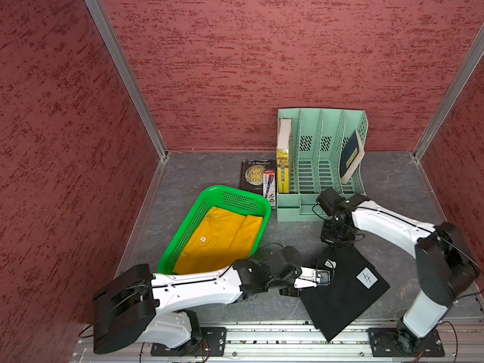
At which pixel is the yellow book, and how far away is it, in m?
(283, 147), 0.871 m
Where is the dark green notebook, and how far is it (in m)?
(351, 155), 1.042 m
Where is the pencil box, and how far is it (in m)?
(269, 176), 1.093 m
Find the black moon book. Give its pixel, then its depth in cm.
(252, 169), 114.0 cm
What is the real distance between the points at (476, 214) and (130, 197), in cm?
124.8
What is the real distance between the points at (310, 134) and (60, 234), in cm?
86.6
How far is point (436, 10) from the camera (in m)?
0.812
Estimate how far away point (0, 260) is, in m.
0.540
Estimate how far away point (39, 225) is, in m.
0.626
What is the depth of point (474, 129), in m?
0.922
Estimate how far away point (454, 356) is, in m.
0.719
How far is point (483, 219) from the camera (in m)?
0.891
